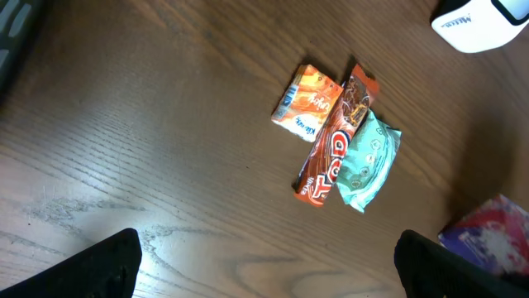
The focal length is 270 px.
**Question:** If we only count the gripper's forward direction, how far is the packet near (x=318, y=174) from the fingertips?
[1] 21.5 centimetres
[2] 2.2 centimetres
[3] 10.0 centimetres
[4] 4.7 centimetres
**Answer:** 1

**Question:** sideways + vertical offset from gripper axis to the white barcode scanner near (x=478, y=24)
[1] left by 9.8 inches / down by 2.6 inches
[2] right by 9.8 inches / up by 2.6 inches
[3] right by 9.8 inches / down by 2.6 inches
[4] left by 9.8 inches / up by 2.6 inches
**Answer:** 2

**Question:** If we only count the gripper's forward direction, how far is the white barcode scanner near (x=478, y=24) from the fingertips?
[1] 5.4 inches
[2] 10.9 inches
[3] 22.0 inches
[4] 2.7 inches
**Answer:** 2

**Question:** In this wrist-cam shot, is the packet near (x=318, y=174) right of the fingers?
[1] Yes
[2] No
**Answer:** 1

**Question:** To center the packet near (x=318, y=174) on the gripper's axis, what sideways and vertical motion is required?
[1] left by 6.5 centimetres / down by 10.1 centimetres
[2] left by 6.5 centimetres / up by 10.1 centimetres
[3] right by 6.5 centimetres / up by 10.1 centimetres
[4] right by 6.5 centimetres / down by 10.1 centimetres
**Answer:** 4

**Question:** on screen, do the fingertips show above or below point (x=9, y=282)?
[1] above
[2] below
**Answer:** 1

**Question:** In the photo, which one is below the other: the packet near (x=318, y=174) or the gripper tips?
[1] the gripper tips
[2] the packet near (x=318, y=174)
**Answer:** 1

